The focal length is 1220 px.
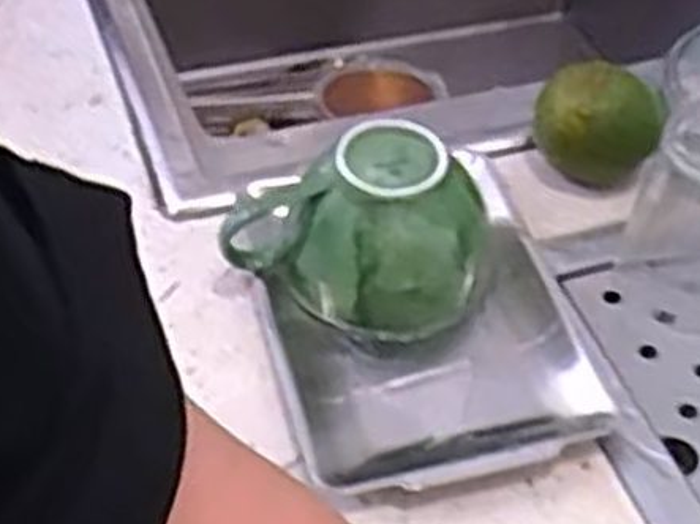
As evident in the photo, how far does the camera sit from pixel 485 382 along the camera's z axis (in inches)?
22.45

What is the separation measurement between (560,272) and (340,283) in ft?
0.377

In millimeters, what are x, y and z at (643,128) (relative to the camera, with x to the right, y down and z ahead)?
(155, -71, 636)

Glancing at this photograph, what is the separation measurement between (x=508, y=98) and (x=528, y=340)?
205 mm

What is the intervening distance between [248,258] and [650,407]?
20.4 cm

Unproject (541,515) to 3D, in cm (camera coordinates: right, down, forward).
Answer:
(8.1, 10.8, 51.2)

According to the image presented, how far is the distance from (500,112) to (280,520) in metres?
0.460

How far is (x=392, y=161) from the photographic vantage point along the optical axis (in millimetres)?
581

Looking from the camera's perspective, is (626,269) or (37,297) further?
(626,269)

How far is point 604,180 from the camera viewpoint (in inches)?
25.77

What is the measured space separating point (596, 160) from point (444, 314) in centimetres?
13.5

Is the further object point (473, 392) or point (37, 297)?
point (473, 392)

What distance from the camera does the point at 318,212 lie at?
587 mm

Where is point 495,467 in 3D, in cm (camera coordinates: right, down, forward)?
(6.2, 8.8, 51.9)

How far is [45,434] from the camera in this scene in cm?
26.8

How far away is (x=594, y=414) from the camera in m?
0.528

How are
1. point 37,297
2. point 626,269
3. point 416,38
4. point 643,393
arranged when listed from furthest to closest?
1. point 416,38
2. point 626,269
3. point 643,393
4. point 37,297

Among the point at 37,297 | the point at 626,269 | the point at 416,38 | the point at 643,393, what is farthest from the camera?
the point at 416,38

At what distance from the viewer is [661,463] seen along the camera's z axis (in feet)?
1.729

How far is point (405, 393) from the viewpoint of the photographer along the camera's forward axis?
576 mm

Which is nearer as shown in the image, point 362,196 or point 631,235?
point 362,196

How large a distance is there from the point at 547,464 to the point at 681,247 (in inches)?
6.80

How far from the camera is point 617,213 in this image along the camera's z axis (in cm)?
65.0
